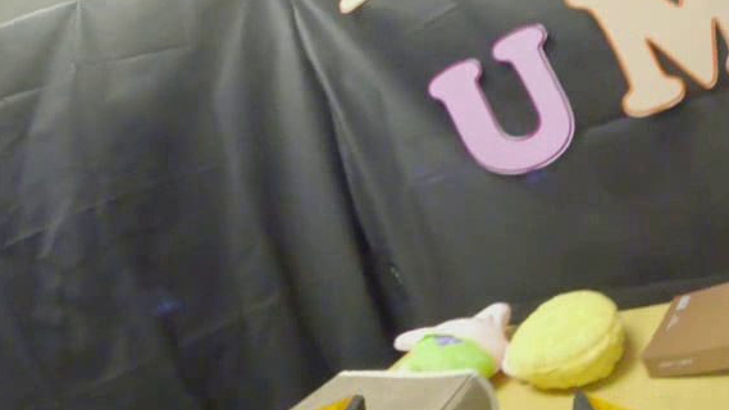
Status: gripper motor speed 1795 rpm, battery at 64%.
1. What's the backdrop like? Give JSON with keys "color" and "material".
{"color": "black", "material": "fabric or plastic sheeting"}
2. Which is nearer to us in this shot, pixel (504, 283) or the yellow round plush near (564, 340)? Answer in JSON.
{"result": "yellow round plush near (564, 340)"}
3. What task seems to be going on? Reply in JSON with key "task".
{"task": "possibly picking up or sorting soft toys"}
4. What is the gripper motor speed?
The gripper motor speed is 1795 rpm.
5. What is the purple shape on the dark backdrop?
A cutout letter U
